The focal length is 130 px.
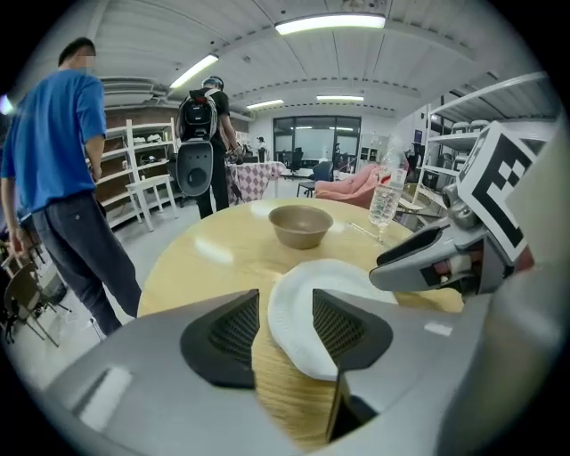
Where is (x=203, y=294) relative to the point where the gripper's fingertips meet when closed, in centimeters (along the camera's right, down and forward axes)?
(-11.3, 3.8, 4.0)

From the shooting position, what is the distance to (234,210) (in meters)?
0.385

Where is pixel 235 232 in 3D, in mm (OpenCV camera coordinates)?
(-102, 17, 280)

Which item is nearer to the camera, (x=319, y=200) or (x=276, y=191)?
(x=319, y=200)

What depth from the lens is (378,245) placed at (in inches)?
9.77

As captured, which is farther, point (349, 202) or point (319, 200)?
point (349, 202)

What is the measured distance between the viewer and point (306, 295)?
15.9 cm

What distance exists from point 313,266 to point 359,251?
10.8 centimetres

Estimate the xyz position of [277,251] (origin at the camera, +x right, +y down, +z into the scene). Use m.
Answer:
(-0.010, 0.047, 0.232)

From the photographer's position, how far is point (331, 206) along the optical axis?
1.442ft

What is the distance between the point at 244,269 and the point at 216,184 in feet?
4.072

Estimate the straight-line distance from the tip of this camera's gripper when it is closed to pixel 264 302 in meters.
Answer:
0.065

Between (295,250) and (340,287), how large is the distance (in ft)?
0.320

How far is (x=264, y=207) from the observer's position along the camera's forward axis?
411 millimetres

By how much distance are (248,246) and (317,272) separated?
131mm

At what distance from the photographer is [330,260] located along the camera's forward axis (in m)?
0.200

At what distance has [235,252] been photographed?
0.225 metres

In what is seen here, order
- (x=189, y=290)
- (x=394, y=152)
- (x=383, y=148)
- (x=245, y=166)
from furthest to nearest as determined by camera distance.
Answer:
(x=383, y=148) > (x=245, y=166) > (x=394, y=152) > (x=189, y=290)

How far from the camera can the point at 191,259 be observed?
0.201m

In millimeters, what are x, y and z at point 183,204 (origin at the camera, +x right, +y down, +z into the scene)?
(-2189, -454, 2556)

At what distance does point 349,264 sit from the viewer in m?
0.190

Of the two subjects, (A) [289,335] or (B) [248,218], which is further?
(B) [248,218]

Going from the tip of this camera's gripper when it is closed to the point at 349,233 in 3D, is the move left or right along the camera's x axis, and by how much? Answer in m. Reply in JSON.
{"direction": "right", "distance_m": 0.144}

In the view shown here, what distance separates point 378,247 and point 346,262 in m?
0.102

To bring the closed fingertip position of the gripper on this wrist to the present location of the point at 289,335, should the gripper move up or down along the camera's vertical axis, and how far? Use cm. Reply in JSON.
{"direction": "down", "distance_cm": 6.0}

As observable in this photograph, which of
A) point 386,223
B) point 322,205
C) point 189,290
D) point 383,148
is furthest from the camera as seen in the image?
point 383,148

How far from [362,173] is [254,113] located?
520.1 cm
